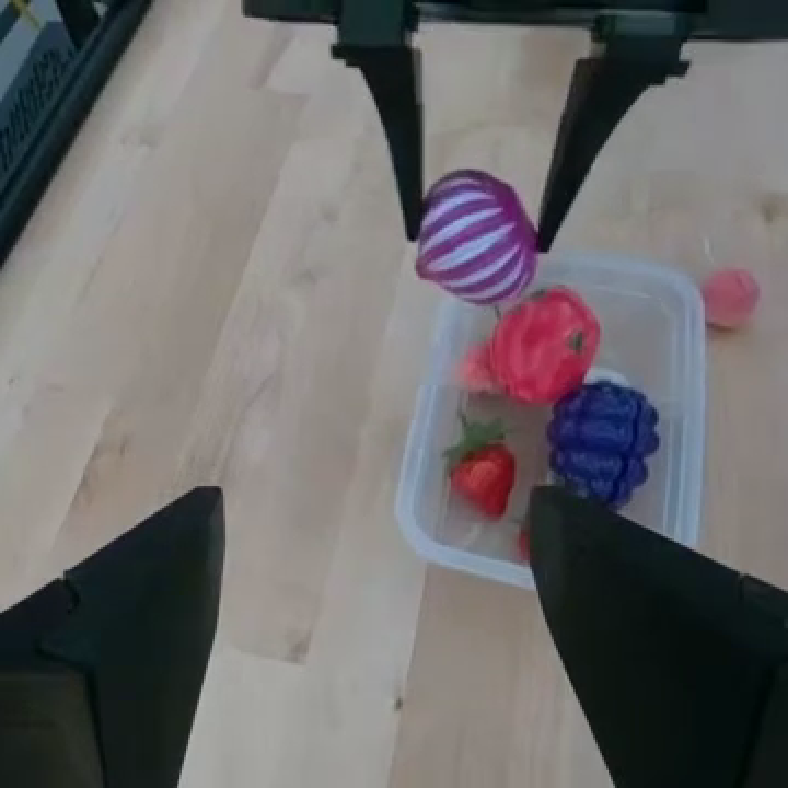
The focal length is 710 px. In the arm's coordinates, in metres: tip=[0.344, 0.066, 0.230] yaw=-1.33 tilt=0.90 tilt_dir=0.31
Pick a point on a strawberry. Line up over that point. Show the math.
Strawberry: at (478, 458)
Where the gripper would land: (388, 727)
Offset right in the picture ≈ 0.048 m
Offset up in the picture ≈ 0.113 m
Picture right, in the arm's axes = (cos(yaw), sin(yaw)) = (cos(-1.33), sin(-1.33)) = (0.238, -0.971)
Picture up, in the arm's axes = (-sin(yaw), cos(yaw)) = (0.971, 0.238)
Move = offset right × picture right + offset up × picture up = 0.048 × (0.238, -0.971) + 0.113 × (0.971, 0.238) = (0.121, -0.020) m
Goal = tip + move = (0.344, 0.066) + (0.121, -0.020) = (0.465, 0.046) m
Distance to move = √(0.121² + (-0.020)²) = 0.123 m
Lined up before the move (within 0.02 m)? 0.123 ≥ 0.02, so no
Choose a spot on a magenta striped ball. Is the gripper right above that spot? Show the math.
Magenta striped ball: at (478, 261)
Where the gripper would land: (388, 727)
Offset right in the picture ≈ 0.042 m
Offset up in the picture ≈ 0.144 m
Picture right, in the arm's axes = (cos(yaw), sin(yaw)) = (cos(-1.33), sin(-1.33)) = (0.238, -0.971)
Picture up, in the arm's axes = (-sin(yaw), cos(yaw)) = (0.971, 0.238)
Move = offset right × picture right + offset up × picture up = 0.042 × (0.238, -0.971) + 0.144 × (0.971, 0.238) = (0.150, -0.007) m
Goal = tip + move = (0.344, 0.066) + (0.150, -0.007) = (0.494, 0.059) m
Distance to move = √(0.150² + (-0.007)²) = 0.150 m
Lined up (within 0.02 m)? 0.150 ≥ 0.02, so no
